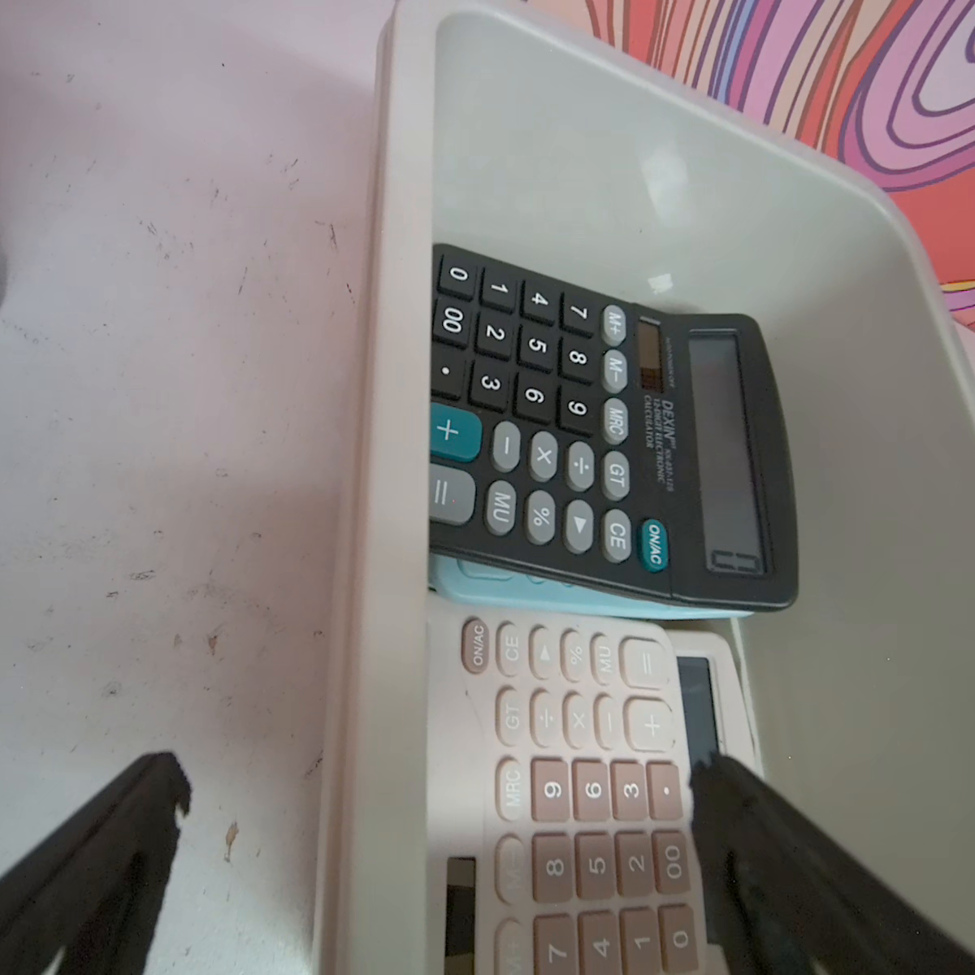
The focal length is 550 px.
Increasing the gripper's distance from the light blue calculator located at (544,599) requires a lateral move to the left.
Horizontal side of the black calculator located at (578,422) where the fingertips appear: left
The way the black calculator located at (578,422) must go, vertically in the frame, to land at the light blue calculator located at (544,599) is down.
